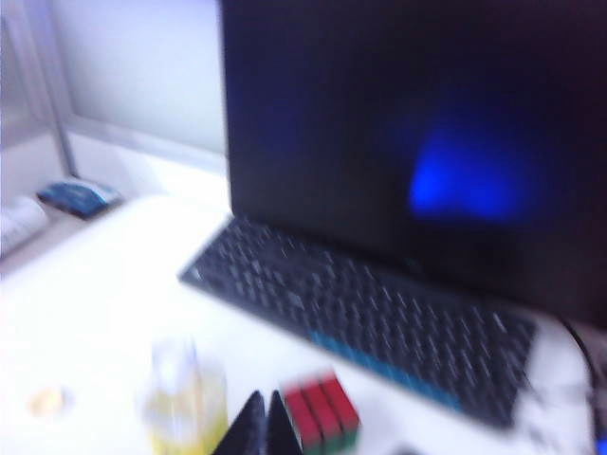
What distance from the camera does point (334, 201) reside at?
54.1cm

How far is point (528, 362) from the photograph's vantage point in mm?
473

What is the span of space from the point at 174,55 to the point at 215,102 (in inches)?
3.71

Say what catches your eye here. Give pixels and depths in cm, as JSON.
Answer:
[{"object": "black flat monitor screen", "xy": [408, 142], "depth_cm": 45.0}]

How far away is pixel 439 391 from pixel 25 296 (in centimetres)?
53.4

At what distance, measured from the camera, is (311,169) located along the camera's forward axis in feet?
1.746

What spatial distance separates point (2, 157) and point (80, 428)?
0.576m

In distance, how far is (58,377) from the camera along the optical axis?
0.475m

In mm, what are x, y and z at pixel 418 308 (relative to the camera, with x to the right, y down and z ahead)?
(134, 101, 527)

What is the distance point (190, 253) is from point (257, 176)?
0.180m

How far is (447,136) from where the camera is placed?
42.6 cm

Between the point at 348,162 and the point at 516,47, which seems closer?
the point at 516,47

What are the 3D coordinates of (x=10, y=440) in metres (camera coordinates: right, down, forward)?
(-0.289, 0.208, 0.414)

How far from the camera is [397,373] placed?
476 millimetres

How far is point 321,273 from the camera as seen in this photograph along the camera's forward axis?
0.576m

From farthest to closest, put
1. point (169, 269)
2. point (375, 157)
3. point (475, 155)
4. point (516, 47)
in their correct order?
point (169, 269) → point (375, 157) → point (475, 155) → point (516, 47)

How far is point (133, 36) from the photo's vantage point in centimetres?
68.7

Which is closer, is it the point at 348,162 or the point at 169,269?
the point at 348,162
